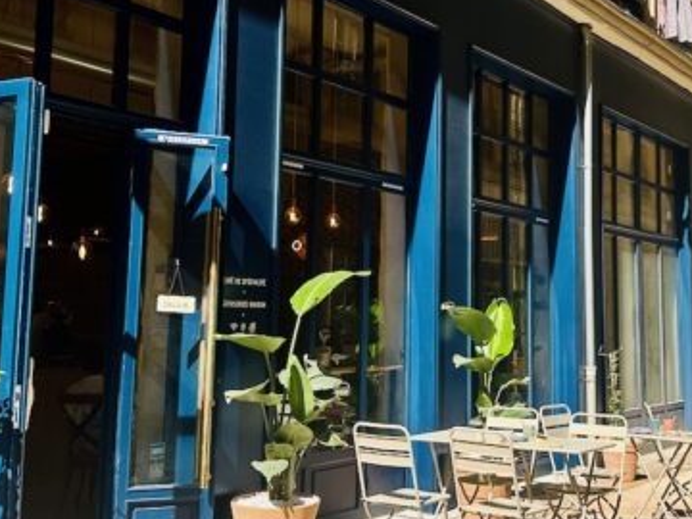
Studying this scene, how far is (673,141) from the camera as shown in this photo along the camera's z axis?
1430cm

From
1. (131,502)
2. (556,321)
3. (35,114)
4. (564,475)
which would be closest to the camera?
(35,114)

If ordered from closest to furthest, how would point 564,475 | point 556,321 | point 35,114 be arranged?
point 35,114 → point 564,475 → point 556,321

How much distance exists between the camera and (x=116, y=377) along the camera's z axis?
6.56m

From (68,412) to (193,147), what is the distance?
387cm

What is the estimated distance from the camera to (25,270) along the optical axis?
529 centimetres

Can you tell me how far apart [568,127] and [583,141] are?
0.76 ft

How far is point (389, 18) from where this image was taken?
8.85 metres

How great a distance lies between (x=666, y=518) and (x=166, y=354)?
14.2 ft

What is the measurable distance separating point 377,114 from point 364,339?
1830mm

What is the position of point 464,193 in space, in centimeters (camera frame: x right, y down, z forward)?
(102, -57, 949)

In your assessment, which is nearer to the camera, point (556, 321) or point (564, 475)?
point (564, 475)

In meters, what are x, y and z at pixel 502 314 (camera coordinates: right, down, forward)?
(1.26, 0.44, 8.88)

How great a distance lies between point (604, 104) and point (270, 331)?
21.0 ft

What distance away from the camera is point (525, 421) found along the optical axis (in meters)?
8.42

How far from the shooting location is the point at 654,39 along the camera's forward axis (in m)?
13.3

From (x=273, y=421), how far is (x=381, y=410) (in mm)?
1891

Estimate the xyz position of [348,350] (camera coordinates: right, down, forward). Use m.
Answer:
(0.03, 0.69, 8.49)

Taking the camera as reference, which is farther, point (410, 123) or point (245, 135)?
point (410, 123)

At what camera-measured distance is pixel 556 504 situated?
24.1 ft

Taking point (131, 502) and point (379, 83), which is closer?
point (131, 502)

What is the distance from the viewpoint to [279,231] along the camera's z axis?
24.9ft

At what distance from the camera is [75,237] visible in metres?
12.3
